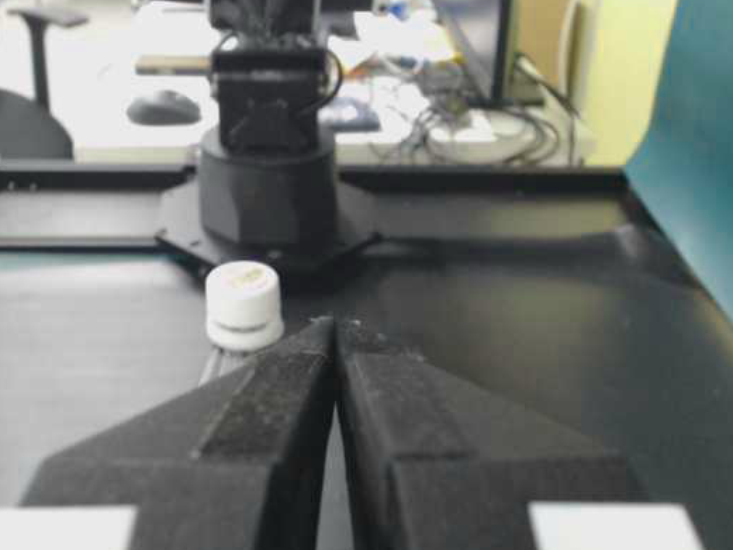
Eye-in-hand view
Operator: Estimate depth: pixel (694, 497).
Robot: 18.9 inches.
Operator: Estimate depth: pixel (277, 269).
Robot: 24.9 inches.
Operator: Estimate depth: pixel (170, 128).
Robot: 39.5 inches.
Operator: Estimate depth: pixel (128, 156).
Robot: 37.5 inches.
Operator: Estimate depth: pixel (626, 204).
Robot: 32.1 inches.
